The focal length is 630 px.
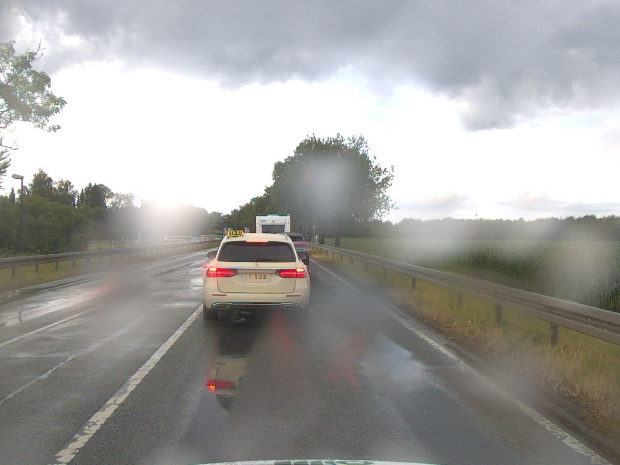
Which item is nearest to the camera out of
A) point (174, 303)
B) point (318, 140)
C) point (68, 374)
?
point (68, 374)

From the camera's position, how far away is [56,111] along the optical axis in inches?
1066

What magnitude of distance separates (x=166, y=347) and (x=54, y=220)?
5238 centimetres

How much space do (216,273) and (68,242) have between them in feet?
179

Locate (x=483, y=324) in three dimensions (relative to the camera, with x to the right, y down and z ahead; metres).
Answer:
(2.64, 1.34, 9.60)

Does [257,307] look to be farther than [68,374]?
Yes

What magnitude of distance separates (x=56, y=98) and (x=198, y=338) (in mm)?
21088

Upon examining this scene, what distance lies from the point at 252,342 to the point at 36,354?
300 centimetres

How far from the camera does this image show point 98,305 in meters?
13.1

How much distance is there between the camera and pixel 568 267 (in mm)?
23612

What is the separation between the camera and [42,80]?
24192 mm

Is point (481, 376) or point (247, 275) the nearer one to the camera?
point (481, 376)

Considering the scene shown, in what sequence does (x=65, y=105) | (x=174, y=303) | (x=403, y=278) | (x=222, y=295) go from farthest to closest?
(x=65, y=105) > (x=403, y=278) > (x=174, y=303) > (x=222, y=295)

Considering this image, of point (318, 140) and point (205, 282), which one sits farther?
point (318, 140)

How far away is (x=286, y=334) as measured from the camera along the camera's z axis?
9775 millimetres

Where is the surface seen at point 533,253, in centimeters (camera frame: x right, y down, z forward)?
(936, 84, 2653)

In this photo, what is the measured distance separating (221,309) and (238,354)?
2.40ft

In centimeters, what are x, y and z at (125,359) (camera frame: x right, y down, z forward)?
(-221, 145, 746)

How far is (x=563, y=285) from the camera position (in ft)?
80.1

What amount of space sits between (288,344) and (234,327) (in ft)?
3.86

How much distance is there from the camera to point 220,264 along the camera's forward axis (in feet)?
32.6

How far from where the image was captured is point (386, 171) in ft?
201

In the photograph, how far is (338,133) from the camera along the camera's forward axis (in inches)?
2519
